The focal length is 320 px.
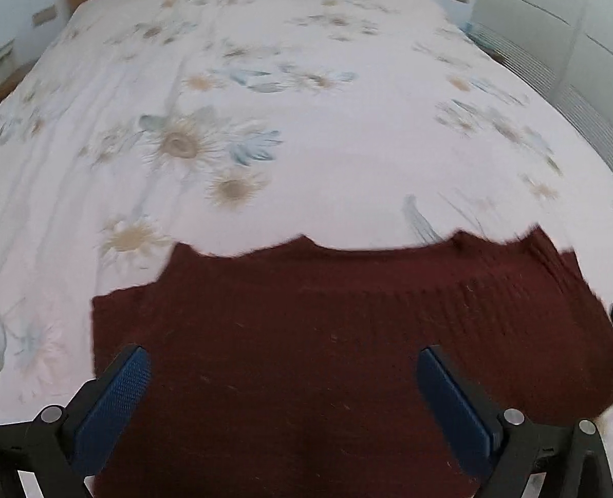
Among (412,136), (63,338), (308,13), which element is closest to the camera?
(63,338)

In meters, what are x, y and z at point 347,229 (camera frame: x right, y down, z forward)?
(0.039, -0.019, 0.303)

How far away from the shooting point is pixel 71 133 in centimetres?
38.2

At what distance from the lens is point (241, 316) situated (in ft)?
0.76

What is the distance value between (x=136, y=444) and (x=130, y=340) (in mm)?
80

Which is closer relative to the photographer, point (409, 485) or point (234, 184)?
point (409, 485)

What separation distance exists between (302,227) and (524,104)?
0.74 m

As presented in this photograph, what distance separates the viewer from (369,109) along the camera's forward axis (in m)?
0.45

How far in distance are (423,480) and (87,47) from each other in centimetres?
117.1

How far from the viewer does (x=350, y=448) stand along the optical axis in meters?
0.18

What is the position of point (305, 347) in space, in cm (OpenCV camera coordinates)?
(0.0, 7.2, 22.4)

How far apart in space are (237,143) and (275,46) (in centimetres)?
41.5

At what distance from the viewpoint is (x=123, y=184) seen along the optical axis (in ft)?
1.04

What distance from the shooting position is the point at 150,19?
0.70 meters

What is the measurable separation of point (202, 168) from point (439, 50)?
2.733 feet

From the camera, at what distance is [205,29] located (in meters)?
0.67

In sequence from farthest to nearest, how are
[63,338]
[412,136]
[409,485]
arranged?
[412,136]
[63,338]
[409,485]

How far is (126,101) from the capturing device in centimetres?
43.8

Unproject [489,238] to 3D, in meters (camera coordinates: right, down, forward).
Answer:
(0.209, -0.012, 0.318)

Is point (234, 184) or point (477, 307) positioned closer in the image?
point (477, 307)

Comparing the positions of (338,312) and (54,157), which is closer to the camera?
(338,312)

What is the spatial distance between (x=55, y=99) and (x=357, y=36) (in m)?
0.77

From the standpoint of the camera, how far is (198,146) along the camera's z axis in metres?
0.36
